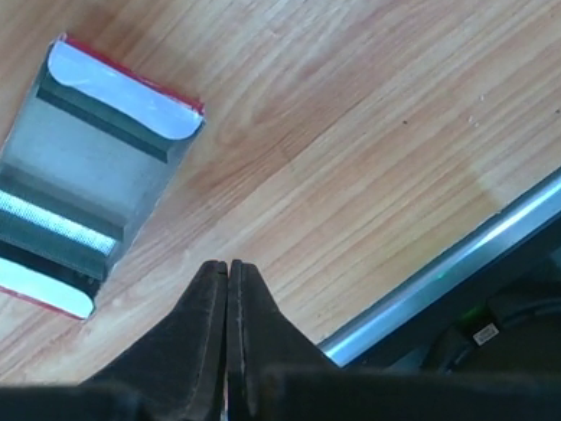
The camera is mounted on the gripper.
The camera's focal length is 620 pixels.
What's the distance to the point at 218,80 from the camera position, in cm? It's roughly 15.4 centimeters from the lens.
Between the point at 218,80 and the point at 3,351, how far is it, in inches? I'd say 4.1 inches.
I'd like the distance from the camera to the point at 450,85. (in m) 0.168 meters or so.
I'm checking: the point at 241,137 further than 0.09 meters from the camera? Yes
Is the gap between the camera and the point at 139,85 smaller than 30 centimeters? Yes
